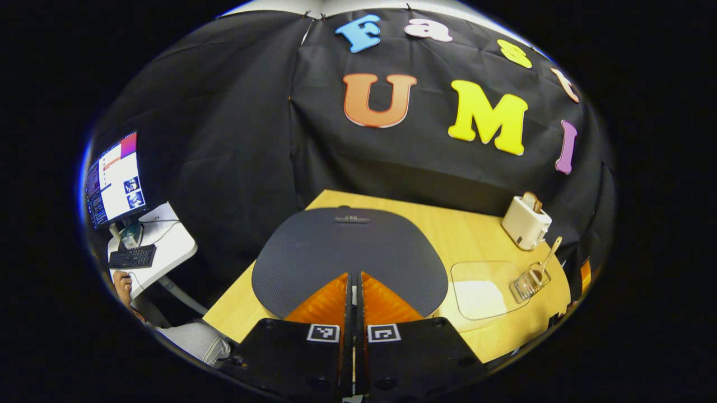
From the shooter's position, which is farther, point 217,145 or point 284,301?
point 217,145

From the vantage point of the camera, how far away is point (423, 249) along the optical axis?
19.2 centimetres

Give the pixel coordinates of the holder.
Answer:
(529, 282)

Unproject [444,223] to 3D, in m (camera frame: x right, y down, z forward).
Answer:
(0.328, 0.082, 0.609)

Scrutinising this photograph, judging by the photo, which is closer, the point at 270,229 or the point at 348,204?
the point at 348,204

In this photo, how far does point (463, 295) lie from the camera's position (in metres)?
0.315

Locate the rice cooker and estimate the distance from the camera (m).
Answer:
(347, 252), 0.184 m

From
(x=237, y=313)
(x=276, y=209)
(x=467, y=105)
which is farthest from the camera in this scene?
(x=276, y=209)

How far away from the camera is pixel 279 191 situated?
896 mm

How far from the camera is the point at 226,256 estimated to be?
2.508 feet

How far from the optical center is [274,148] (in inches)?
30.54

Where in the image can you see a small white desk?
(162, 246)

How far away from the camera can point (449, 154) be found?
596mm

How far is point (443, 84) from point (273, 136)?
2.651ft

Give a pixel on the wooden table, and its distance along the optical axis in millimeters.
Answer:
[465, 229], 567 millimeters

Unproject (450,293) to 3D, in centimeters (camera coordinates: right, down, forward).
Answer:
(22.2, 23.9, 33.1)

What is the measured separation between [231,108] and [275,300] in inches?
33.64

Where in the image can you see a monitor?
[115, 182]

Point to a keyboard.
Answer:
(131,257)

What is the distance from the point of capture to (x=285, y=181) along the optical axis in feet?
2.955

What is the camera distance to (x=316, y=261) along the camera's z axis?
16.8 centimetres

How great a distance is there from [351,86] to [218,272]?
133.3 centimetres

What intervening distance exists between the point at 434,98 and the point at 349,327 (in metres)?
0.767
